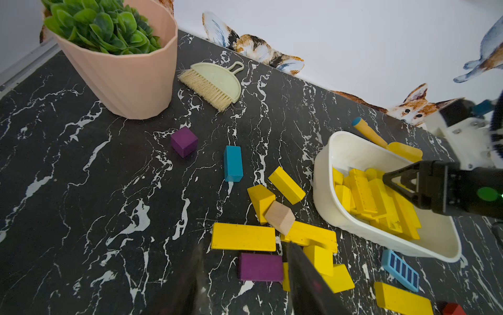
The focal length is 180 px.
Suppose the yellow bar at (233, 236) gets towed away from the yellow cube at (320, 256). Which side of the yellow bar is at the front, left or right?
Left.
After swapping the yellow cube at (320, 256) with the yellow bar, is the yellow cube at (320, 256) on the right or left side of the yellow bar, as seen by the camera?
Left.
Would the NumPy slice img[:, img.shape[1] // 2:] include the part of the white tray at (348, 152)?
Yes.
